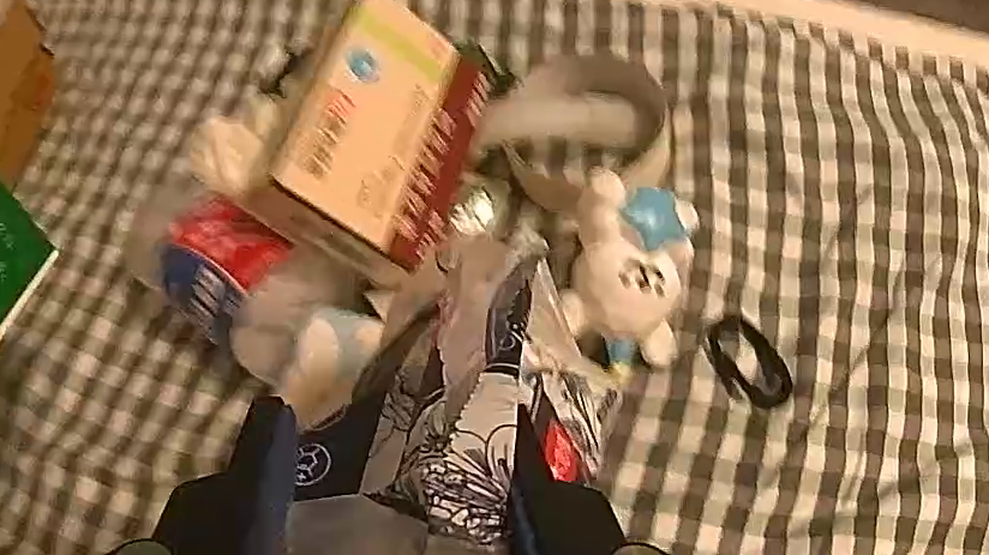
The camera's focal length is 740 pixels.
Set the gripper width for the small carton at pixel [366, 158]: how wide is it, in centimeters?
Best guess: 7.3 cm.
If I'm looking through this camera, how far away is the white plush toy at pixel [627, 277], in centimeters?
26.3 cm from the camera.
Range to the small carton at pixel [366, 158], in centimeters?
The small carton at pixel [366, 158] sits about 27.4 cm away.
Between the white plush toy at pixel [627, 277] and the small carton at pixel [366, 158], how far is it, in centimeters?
I'd say 10.6 cm.
